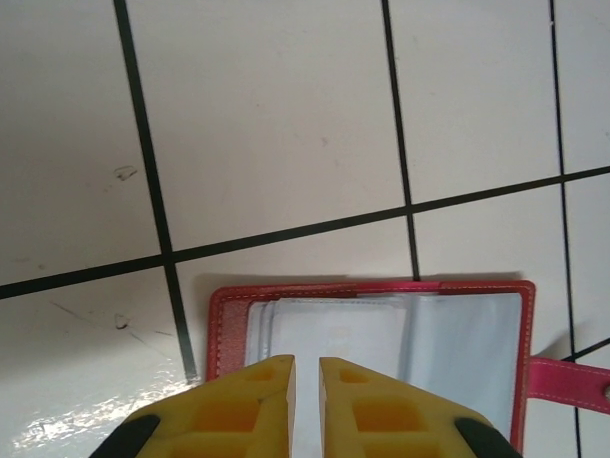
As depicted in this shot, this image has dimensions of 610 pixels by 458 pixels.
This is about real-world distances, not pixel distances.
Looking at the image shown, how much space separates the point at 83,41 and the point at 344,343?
0.13 meters

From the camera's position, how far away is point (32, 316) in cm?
11.9

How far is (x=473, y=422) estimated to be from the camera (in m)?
0.06

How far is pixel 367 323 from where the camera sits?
0.15 m

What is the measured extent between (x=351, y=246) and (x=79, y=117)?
0.10 m

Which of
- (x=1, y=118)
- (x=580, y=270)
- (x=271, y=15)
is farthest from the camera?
(x=580, y=270)

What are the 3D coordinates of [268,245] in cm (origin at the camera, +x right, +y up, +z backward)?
(-1.4, -0.6, -14.7)

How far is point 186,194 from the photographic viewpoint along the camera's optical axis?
0.13m

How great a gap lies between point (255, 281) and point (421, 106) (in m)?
0.10

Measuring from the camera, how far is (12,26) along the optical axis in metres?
0.11

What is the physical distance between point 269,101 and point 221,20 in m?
0.03

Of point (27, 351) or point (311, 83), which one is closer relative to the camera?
point (27, 351)

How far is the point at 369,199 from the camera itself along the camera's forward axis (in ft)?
0.53

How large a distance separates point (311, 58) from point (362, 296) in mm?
94

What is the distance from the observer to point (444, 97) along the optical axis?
0.17 meters

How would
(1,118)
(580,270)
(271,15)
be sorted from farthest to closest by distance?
1. (580,270)
2. (271,15)
3. (1,118)

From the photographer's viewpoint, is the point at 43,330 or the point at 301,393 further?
the point at 301,393

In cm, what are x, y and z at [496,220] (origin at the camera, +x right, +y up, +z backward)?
(9.2, 0.4, -19.0)

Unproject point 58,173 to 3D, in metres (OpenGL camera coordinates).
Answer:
(-0.075, 0.017, -0.119)

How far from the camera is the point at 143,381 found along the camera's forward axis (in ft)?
0.43

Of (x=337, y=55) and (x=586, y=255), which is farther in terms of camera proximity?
(x=586, y=255)

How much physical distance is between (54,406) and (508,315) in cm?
18.6

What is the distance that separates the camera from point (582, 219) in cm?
21.6
